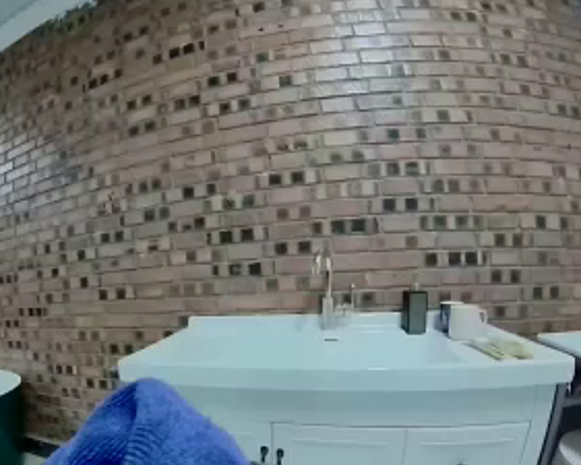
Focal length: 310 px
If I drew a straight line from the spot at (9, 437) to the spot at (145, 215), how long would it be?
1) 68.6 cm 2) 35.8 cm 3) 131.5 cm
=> 3
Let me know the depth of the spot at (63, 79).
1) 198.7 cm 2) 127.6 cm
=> 2
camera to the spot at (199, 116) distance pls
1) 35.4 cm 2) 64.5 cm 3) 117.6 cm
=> 3
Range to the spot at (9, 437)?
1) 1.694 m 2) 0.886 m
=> 2
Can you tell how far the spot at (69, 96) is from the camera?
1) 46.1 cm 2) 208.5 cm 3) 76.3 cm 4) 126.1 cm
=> 4
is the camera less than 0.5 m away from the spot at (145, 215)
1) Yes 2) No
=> 2
